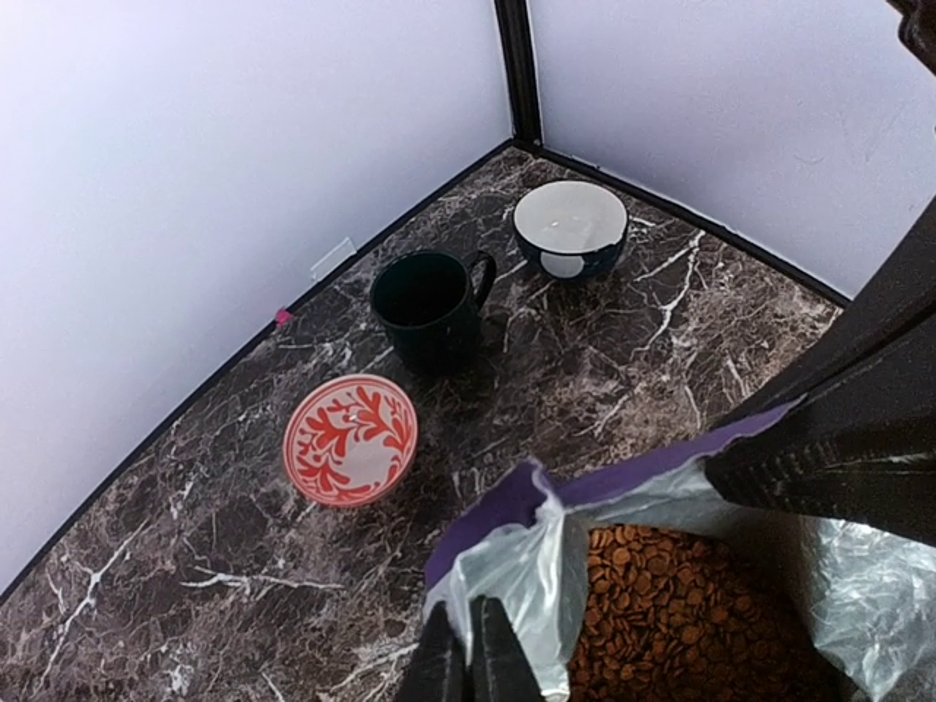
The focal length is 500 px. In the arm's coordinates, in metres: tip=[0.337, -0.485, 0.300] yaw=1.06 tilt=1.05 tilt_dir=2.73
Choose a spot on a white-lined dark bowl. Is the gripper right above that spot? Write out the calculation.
White-lined dark bowl: pixel (571, 223)
Going straight down, the gripper lands at: (534, 650)
Gap right in the image ≈ 0.074 m
Gap up in the image ≈ 0.367 m
Image right, in the arm's axes = (cos(yaw), sin(yaw)) = (cos(1.06), sin(1.06)) = (0.489, 0.872)
Image up, in the arm's axes = (-sin(yaw), cos(yaw)) = (-0.872, 0.489)
Move = gap right × image right + gap up × image up = 0.074 × (0.489, 0.872) + 0.367 × (-0.872, 0.489) = (-0.284, 0.244) m
New position = tip + move = (0.337, -0.485) + (-0.284, 0.244) = (0.053, -0.241) m
Length of the move = √((-0.284)² + 0.244²) = 0.374 m
Lined up (within 0.02 m)? 0.374 ≥ 0.02, so no
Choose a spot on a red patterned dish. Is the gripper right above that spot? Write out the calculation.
Red patterned dish: pixel (348, 445)
Going straight down, the gripper lands at: (534, 650)
Gap right in the image ≈ -0.145 m
Gap up in the image ≈ 0.173 m
Image right, in the arm's axes = (cos(yaw), sin(yaw)) = (cos(1.06), sin(1.06)) = (0.489, 0.872)
Image up, in the arm's axes = (-sin(yaw), cos(yaw)) = (-0.872, 0.489)
Move = gap right × image right + gap up × image up = -0.145 × (0.489, 0.872) + 0.173 × (-0.872, 0.489) = (-0.222, -0.042) m
New position = tip + move = (0.337, -0.485) + (-0.222, -0.042) = (0.115, -0.527) m
Length of the move = √((-0.222)² + (-0.042)²) = 0.226 m
Lined up (within 0.02 m)? 0.226 ≥ 0.02, so no
